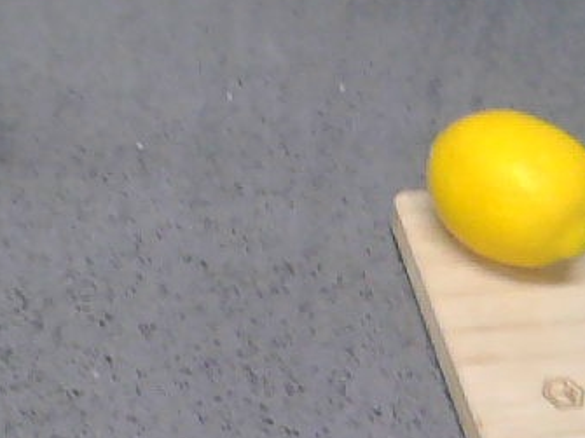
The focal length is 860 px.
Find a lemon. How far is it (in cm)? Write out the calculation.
Pixel: (514, 182)
Edge pixels: (516, 110), (516, 264)
Span in the image = 264 - 110 = 154 px
True span ≈ 6.9 cm
Distance = focal length · true span / span in the image = 860 · 6.9 / 154 = 38.5 cm
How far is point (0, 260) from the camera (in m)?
0.412
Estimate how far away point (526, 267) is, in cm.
40.2
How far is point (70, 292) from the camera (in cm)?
39.9
